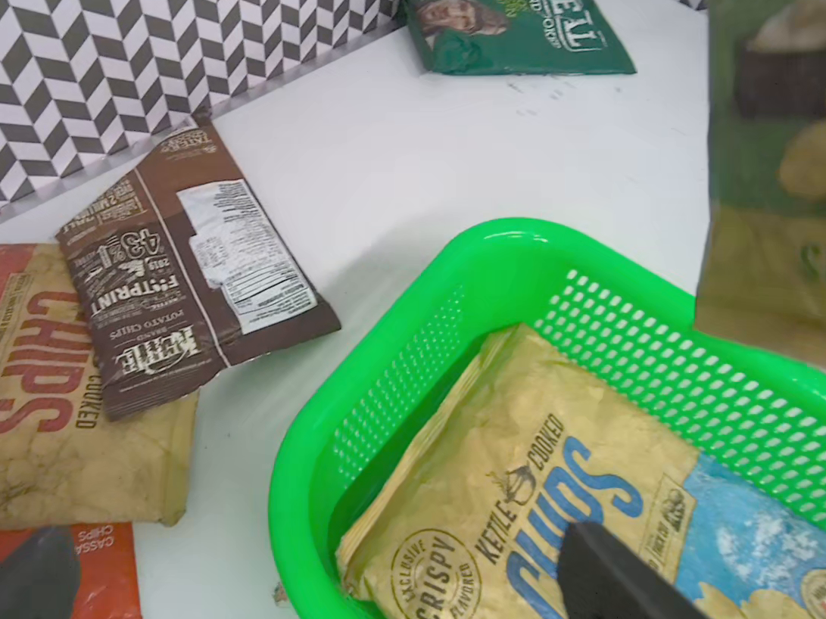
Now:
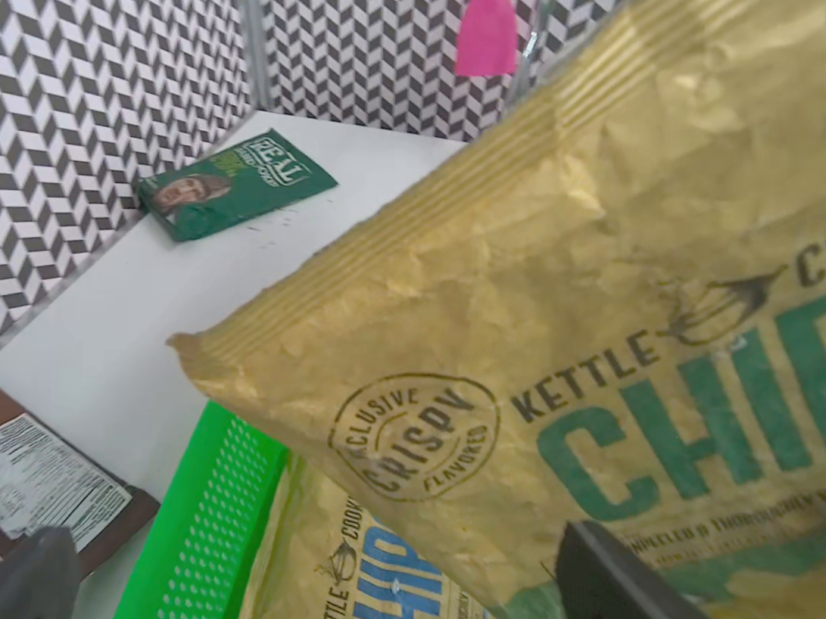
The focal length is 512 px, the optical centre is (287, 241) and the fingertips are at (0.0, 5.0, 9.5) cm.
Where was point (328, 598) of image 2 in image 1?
[494, 510]
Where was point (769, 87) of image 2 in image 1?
out of view
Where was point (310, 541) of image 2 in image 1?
[490, 444]
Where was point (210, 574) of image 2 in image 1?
[380, 419]
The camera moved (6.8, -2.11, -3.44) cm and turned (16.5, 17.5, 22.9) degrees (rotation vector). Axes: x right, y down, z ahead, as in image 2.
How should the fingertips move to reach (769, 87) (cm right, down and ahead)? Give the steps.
Match in image 1: out of view, so can't triangulate
Depth by eye: about 8.0 cm
Right of the camera = (x - centre x) * depth / focal length = (769 - 287) * 8.0 / 512 = 7.5 cm
Down from the camera = (y - centre y) * depth / focal length = (87 - 241) * 8.0 / 512 = -2.4 cm
Offset = (right, down, depth) - fingertips = (7.5, -2.4, 8.0) - (0.0, 5.0, 9.5) = (7.5, -7.4, -1.5) cm
Between the fingers? no
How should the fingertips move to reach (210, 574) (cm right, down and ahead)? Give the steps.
Match in image 1: (380, 419)
Lens distortion: small
With the camera's turn undone = (380, 419) rotated by (-16.5, -17.5, -22.9) degrees = (328, 568)
Shift in x = 328 - 210 = 118 px
Pixels from centre = 328 - 287 = 41 px
Depth = (focal length * move right - pixels from centre * move ahead) / shift = (512 * 6.8 - 41 * (-3.44)) / 118 = (3481.6 - (-141.04)) / 118 = 3622.64 / 118 = 30.7 cm
Right of the camera: about -4.7 cm
Down from the camera: about 18.8 cm
Offset = (right, down, depth) - fingertips = (-4.7, 18.8, 30.7) - (0.0, 5.0, 9.5) = (-4.7, 13.8, 21.2) cm
Between the fingers? no
